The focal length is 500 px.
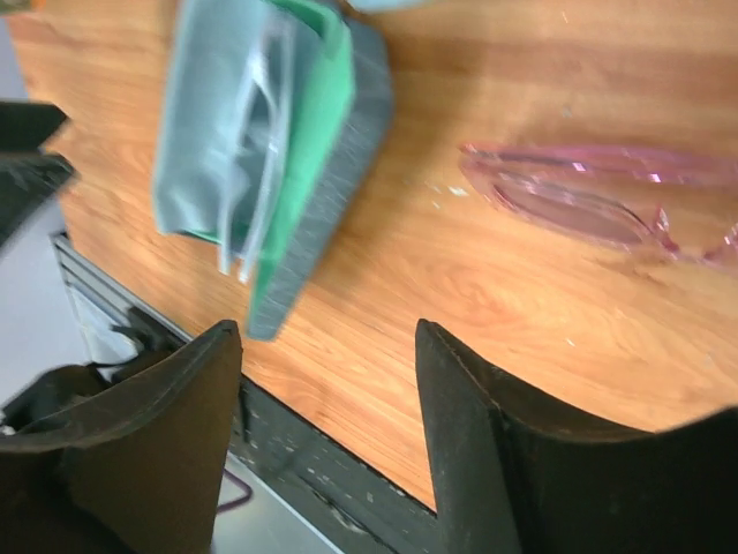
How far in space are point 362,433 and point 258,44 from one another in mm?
246

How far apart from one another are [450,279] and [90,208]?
1.426 feet

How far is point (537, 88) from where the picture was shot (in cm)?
18.1

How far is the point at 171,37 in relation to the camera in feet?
1.002

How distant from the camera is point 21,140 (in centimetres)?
23.9

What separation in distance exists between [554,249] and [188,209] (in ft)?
0.632

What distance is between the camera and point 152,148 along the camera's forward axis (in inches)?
14.72

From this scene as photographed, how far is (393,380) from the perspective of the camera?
0.295 m

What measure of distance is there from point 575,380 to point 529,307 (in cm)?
3.6

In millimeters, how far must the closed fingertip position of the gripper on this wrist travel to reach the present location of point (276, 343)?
225

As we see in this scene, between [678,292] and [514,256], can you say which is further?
[514,256]

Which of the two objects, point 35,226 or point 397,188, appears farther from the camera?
point 35,226

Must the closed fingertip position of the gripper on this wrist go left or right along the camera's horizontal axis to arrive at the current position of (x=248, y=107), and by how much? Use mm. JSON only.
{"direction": "left", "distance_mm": 40}

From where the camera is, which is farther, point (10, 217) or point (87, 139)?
point (87, 139)

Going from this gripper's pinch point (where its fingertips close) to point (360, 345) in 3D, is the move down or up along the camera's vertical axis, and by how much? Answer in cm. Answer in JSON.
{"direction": "down", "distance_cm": 2.5}

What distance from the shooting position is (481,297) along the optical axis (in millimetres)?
232

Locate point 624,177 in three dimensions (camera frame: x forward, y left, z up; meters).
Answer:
(0.175, -0.086, 0.034)

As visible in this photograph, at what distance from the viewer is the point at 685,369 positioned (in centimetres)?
18.8

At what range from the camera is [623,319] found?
0.640ft

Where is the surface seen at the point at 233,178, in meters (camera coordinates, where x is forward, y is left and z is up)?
(0.271, 0.076, 0.055)

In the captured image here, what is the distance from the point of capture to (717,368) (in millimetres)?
181

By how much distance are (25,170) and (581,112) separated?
8.34 inches

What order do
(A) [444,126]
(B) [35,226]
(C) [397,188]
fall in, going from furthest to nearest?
(B) [35,226], (C) [397,188], (A) [444,126]

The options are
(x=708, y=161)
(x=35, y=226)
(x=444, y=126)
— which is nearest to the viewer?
(x=708, y=161)

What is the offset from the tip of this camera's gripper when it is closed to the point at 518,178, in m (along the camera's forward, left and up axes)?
(0.051, -0.077, 0.056)

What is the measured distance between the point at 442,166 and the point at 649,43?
85mm

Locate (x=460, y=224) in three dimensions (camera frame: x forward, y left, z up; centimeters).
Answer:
(22.4, -4.0, 2.3)
